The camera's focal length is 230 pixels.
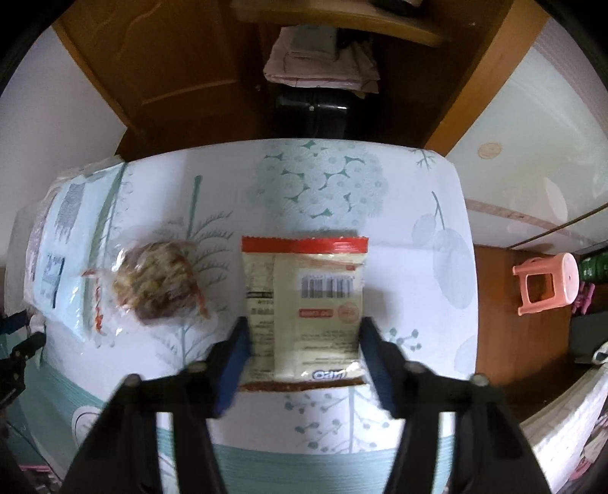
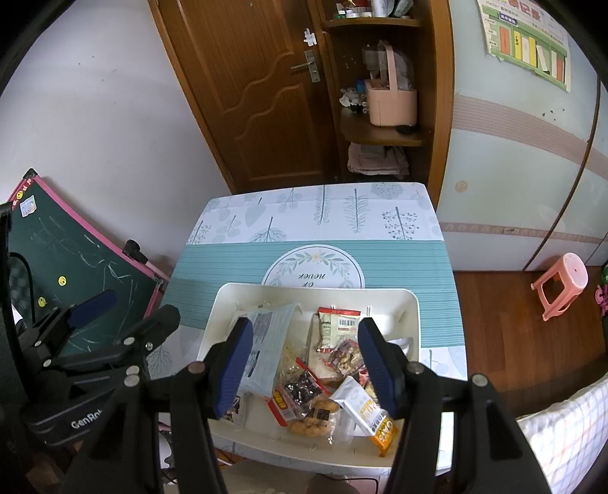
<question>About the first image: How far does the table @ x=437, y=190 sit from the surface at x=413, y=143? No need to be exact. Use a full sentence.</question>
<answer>distance from the surface at x=413, y=143 to the table @ x=437, y=190 is roughly 0.25m</answer>
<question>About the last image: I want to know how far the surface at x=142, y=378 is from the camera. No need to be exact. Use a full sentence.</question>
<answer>The surface at x=142, y=378 has a depth from the camera of 0.07m.</answer>
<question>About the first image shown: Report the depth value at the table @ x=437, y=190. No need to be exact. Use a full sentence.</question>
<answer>As far as I can tell, the table @ x=437, y=190 is 0.14m from the camera.</answer>
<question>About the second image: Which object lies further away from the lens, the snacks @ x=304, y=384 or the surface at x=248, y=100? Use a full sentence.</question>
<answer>For the snacks @ x=304, y=384 versus the surface at x=248, y=100, the deeper object is the surface at x=248, y=100.</answer>
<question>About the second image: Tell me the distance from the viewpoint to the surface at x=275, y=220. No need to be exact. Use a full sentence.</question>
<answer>Along the camera's viewing axis, the surface at x=275, y=220 is 0.58m out.</answer>
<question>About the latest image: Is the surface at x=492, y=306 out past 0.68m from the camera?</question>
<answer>yes</answer>
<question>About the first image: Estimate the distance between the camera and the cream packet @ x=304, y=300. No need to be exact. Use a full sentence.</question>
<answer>The distance from the camera to the cream packet @ x=304, y=300 comes out to 0.11m.</answer>
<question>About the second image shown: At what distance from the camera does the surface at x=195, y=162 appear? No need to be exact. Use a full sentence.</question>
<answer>The surface at x=195, y=162 appears at a camera distance of 1.26m.</answer>
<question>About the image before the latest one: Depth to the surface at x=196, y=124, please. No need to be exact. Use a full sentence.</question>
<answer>The range from the camera to the surface at x=196, y=124 is 0.93m.</answer>
